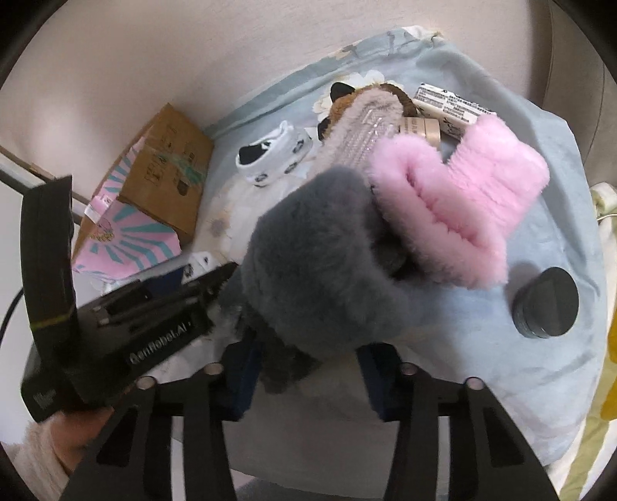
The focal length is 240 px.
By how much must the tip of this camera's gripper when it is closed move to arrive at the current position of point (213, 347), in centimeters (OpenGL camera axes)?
(-7.9, -4.1, -4.8)

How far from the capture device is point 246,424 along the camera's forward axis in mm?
140

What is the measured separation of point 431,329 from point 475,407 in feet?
0.231

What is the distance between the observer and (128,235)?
203mm

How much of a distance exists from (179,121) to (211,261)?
19.2 centimetres

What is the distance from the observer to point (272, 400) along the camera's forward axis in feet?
0.457

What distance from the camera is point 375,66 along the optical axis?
7.55 inches

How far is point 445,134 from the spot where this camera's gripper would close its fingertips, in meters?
0.157

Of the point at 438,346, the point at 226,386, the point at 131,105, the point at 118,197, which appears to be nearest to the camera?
the point at 226,386

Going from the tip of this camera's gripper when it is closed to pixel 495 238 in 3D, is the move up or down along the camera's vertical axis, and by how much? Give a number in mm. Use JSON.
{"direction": "up", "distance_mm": 43}

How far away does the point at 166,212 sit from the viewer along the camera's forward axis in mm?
210

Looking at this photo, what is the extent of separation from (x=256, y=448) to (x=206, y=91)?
0.376 m

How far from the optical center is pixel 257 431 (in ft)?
0.444

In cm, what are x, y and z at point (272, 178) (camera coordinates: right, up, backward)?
(-2.9, 6.6, -19.7)

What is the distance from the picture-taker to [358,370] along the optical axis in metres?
0.123

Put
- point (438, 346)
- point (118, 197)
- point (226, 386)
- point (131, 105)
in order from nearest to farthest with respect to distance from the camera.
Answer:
point (226, 386) → point (438, 346) → point (118, 197) → point (131, 105)

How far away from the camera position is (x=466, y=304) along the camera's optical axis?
108mm

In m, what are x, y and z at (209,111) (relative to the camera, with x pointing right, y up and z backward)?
(-0.130, 0.192, -0.258)

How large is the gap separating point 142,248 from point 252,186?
152mm

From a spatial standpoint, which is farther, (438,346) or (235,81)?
(235,81)

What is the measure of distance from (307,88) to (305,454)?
0.343m

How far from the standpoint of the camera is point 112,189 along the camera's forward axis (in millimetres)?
338

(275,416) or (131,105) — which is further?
(131,105)

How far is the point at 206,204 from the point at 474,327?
27.0 centimetres

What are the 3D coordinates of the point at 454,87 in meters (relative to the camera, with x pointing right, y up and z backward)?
(0.134, 0.152, -0.143)

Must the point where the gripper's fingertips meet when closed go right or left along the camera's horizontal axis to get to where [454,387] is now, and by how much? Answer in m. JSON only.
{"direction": "right", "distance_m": 0.050}

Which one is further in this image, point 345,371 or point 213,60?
point 213,60
